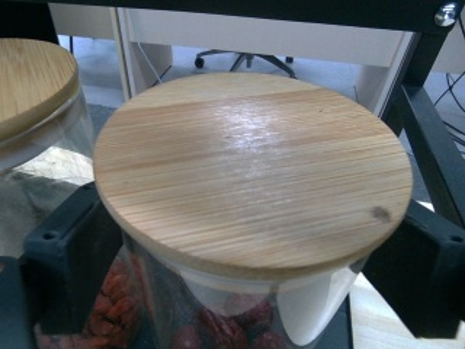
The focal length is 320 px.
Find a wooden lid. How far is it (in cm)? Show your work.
Location: (253, 170)
Edges: (95, 175), (410, 175)
Apparent size = 410 - 95 = 315 px
Real size ≈ 5.2 cm
Depth = focal length * real size / apparent size = 320 * 5.2 / 315 = 5.3 cm
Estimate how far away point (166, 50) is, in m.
1.882
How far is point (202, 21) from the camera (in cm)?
134.3
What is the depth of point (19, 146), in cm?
8.3
